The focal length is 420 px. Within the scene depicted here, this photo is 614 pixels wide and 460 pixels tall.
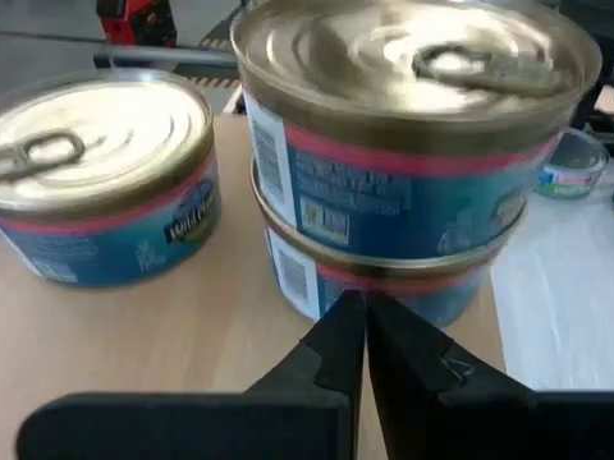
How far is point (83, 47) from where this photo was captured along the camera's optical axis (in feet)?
9.034

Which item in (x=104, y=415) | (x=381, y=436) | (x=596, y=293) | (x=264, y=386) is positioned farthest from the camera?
(x=596, y=293)

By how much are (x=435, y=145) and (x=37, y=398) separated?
0.130m

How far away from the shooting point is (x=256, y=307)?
0.143 m

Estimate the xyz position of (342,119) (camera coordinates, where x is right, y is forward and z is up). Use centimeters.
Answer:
(0.6, 7.4, 2.0)

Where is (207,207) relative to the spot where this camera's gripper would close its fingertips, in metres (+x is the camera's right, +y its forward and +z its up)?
(-0.052, 0.049, 0.029)

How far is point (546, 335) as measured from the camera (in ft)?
0.966

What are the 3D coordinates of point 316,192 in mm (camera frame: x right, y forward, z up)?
(2, 89, 8)

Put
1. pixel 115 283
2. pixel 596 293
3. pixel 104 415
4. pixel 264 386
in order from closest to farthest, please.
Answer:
pixel 104 415 → pixel 264 386 → pixel 115 283 → pixel 596 293

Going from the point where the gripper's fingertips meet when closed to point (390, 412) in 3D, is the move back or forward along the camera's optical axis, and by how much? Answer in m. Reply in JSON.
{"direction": "back", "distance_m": 0.029}

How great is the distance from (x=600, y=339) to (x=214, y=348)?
0.966 feet

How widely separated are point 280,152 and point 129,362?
0.086m

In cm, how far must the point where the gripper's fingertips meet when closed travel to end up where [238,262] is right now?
6.4

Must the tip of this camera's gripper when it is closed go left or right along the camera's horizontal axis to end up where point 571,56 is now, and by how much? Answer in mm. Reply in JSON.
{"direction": "right", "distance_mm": 44}

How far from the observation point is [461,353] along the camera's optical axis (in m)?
0.068

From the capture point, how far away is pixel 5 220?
126mm

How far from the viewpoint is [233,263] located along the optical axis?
158 millimetres

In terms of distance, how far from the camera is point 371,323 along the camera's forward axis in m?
0.090

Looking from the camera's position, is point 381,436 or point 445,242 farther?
point 381,436

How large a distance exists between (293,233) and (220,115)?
0.151m

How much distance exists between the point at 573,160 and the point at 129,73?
1.320ft

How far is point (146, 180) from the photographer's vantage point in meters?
0.130

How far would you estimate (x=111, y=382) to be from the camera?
126mm

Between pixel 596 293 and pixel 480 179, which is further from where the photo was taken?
pixel 596 293

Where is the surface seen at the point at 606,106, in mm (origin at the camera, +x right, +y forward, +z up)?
(375, 496, 154)

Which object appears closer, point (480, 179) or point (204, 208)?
point (480, 179)

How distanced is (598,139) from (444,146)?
1.578 ft
